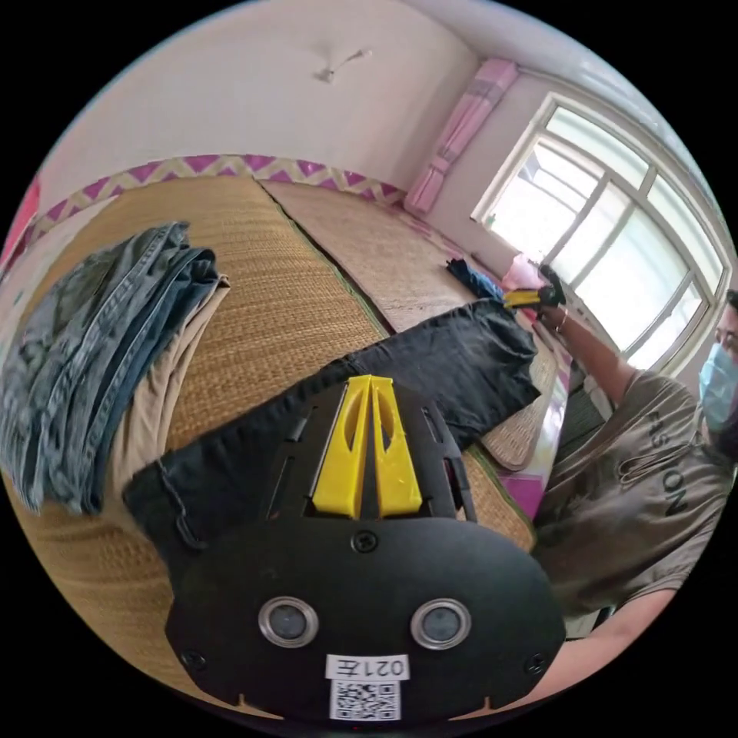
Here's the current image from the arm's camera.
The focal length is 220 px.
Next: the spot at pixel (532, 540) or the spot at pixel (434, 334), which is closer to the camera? spot at pixel (532, 540)
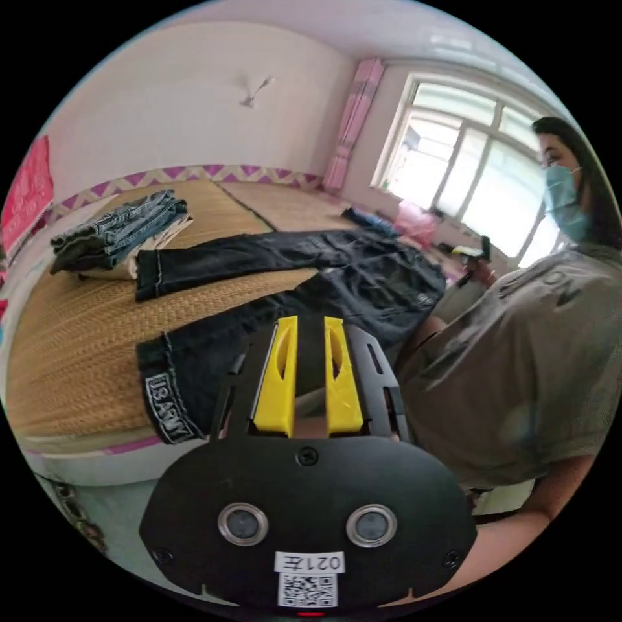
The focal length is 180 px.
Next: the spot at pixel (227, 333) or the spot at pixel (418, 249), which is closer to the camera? spot at pixel (227, 333)
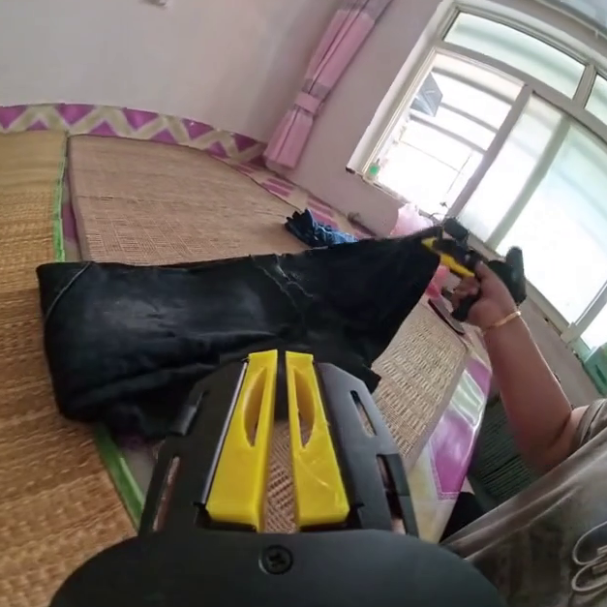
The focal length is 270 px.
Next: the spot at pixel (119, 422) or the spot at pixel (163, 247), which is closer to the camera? spot at pixel (119, 422)
